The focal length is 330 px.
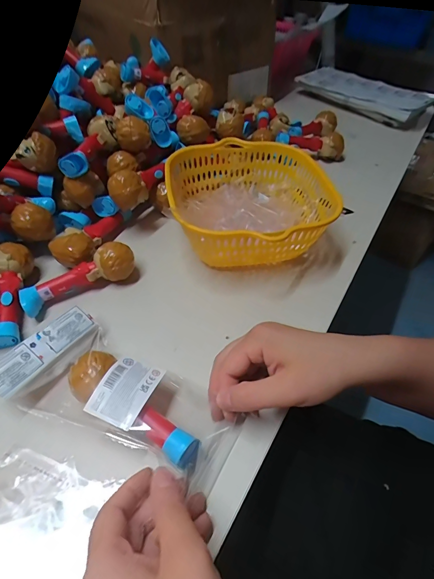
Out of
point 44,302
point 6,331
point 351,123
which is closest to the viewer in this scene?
point 6,331

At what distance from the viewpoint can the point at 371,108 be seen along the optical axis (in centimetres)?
70.9

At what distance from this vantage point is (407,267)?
1.550 meters

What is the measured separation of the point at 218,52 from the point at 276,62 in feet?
1.033

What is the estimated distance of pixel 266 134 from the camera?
0.586 m

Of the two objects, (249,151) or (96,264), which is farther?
(249,151)

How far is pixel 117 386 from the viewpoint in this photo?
0.840 ft

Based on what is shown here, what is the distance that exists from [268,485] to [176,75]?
24.80 inches

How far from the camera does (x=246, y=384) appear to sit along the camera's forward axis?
25.6 cm

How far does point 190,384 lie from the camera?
1.004ft

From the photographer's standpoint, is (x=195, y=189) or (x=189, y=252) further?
(x=195, y=189)

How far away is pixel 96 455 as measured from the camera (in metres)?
0.264

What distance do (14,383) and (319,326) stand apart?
0.305 metres

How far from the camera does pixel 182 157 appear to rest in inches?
17.13

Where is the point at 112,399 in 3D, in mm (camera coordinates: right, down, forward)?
(-80, 84, 249)

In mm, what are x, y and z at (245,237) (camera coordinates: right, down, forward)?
(29, -53, 335)

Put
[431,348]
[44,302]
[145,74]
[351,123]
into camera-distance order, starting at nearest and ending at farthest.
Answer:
[431,348] < [44,302] < [145,74] < [351,123]

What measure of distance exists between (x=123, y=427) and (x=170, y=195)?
24.3cm

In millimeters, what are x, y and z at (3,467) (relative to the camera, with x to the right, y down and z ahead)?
(-165, 138, 253)

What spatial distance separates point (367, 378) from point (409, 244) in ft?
4.644

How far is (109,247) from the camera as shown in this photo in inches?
14.35

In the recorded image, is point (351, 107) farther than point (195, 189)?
Yes

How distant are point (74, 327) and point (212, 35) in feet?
1.812
